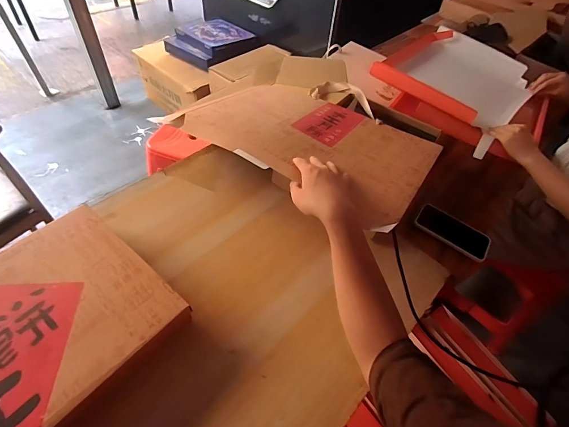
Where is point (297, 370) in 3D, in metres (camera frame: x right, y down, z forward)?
(0.020, 0.245, 0.513)

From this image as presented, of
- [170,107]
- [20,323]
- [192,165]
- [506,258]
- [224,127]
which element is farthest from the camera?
[170,107]

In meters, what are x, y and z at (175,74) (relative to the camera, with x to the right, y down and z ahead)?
(-0.626, -0.801, 1.882)

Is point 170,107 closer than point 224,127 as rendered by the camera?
No

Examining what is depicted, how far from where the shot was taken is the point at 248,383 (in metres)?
0.496

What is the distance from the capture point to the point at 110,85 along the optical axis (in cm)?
200.6

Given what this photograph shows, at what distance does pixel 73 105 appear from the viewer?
205.1cm

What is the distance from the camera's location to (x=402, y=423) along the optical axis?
37.0 centimetres

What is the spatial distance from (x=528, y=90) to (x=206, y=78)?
1.458m

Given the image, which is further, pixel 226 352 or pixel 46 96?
pixel 46 96

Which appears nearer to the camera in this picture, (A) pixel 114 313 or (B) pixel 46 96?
(A) pixel 114 313

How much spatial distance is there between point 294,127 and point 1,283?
1.901ft

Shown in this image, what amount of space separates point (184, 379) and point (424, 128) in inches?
30.23

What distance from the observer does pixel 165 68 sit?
193.3 centimetres

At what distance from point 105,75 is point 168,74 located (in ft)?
1.362

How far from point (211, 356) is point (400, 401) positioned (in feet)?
0.916

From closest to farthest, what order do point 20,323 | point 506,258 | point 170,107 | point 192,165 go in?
point 20,323 → point 192,165 → point 506,258 → point 170,107

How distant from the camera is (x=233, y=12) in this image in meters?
2.150

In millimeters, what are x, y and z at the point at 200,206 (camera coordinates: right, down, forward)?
(-179, -15, 701)

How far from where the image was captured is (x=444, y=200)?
890mm

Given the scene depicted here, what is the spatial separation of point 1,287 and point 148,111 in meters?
2.007

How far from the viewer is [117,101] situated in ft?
6.854

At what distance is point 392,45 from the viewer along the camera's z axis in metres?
1.369
